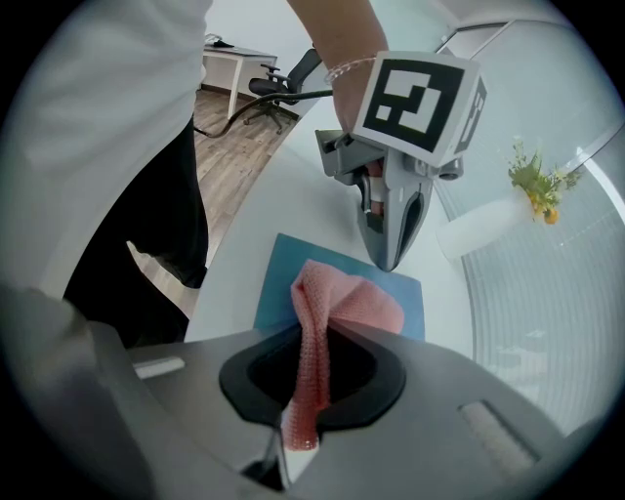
The depth of pixel column 187, row 280 exceeds that of pixel column 261, row 311 by 413 mm.
The segment joining pixel column 187, row 280 and pixel column 396, row 184 has a length of 759 mm.
Measured from the camera, pixel column 331, row 232 is 163 mm away.
The Euclidean distance from pixel column 314, row 302 to pixel column 331, row 232 measures 87 mm.
The camera sees pixel column 314, row 302 at a depth of 96 mm.
